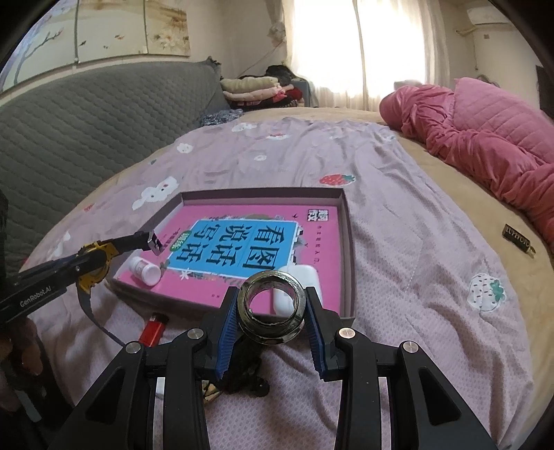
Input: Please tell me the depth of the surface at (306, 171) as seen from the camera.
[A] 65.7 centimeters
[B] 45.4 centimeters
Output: [B]
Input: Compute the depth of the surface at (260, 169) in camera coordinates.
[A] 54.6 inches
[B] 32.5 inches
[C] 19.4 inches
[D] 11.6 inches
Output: [C]
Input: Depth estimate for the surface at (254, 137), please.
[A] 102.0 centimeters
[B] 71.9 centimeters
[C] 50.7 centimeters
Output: [B]
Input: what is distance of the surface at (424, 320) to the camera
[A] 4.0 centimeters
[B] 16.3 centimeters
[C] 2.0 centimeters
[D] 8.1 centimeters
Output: [B]
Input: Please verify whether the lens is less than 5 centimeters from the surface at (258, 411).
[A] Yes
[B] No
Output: [B]
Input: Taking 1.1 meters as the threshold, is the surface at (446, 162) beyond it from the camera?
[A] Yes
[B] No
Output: [B]
